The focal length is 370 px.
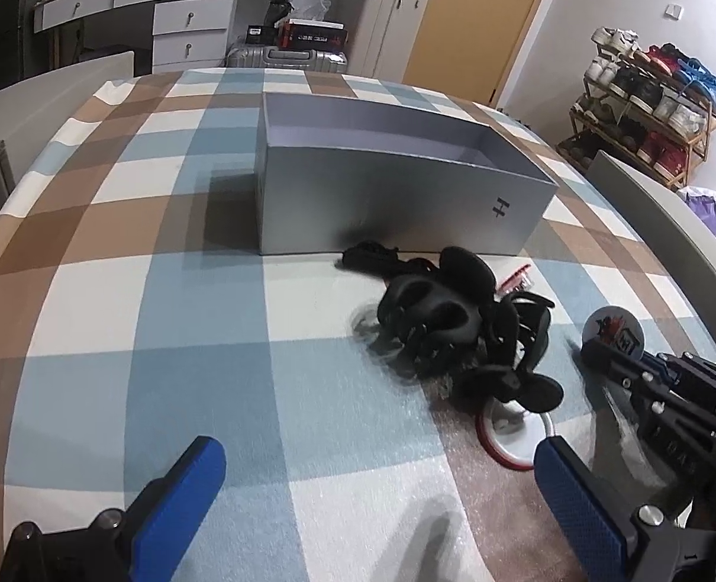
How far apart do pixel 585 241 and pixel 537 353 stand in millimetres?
243

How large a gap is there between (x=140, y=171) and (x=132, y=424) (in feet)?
0.671

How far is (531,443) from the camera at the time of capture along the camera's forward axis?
14.1 centimetres

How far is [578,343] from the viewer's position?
201 millimetres

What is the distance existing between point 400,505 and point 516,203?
185 millimetres

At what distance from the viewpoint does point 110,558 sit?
0.044 m

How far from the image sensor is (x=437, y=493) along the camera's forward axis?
12.2cm

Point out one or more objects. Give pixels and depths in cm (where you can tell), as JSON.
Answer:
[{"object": "shoe rack", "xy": [651, 95]}, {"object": "white pin badge", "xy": [613, 328], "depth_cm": 17.7}, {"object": "open silver-grey box", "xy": [397, 195], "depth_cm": 18.7}]

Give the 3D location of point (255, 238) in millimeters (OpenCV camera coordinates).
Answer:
(-59, -31, 203)

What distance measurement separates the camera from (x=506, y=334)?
142 mm

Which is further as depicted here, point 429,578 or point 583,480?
point 429,578

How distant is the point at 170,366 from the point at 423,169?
15.1 cm

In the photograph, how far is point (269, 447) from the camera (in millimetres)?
123

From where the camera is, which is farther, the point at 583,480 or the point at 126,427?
the point at 126,427

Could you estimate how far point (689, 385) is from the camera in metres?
0.145

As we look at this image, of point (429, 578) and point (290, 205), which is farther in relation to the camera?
point (290, 205)

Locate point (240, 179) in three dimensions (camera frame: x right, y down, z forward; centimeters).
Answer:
(-8.5, -8.2, 24.6)

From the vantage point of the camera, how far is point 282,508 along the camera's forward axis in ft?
0.353
